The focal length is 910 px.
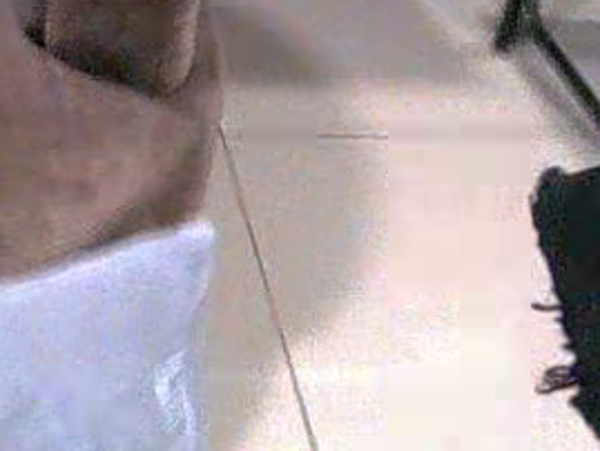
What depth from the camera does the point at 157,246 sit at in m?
0.453

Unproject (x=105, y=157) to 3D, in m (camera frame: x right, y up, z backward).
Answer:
(-0.114, 0.039, -0.523)

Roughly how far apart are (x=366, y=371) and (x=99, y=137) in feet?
1.547

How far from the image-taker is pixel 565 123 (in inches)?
52.05

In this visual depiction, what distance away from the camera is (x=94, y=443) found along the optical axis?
403 millimetres

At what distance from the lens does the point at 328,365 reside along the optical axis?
0.919 meters

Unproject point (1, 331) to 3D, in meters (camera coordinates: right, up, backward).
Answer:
(-0.130, -0.046, -0.390)

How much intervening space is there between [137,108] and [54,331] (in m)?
0.198

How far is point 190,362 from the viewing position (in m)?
0.459

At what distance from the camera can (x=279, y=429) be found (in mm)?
856

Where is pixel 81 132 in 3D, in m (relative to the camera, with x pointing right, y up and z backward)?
(-0.129, 0.054, -0.522)

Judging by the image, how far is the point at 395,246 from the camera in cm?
106.3

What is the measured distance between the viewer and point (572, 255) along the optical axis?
105mm

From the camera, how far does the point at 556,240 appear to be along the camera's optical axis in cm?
10.9

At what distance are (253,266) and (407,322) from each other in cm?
16.9
